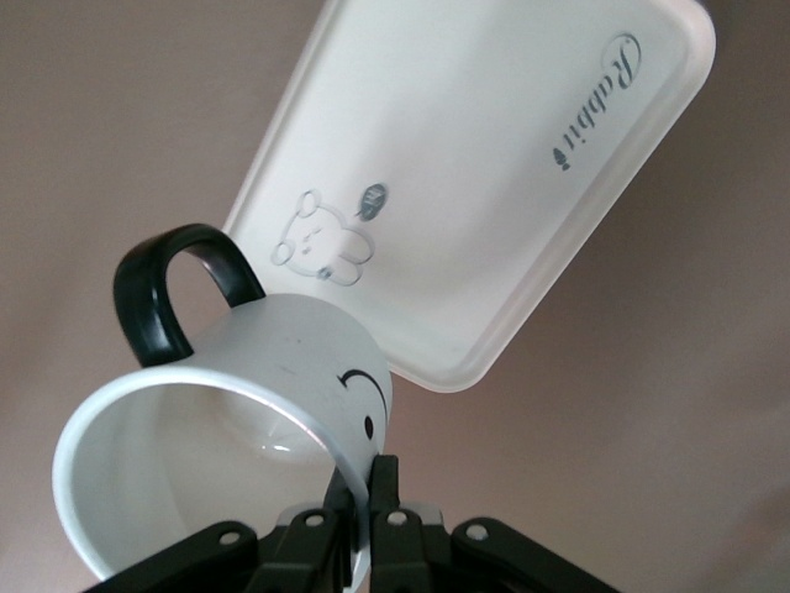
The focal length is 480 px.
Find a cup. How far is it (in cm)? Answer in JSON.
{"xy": [235, 425], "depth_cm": 21.6}
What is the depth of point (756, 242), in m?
0.344
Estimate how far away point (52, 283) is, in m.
0.359
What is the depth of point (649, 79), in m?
0.302
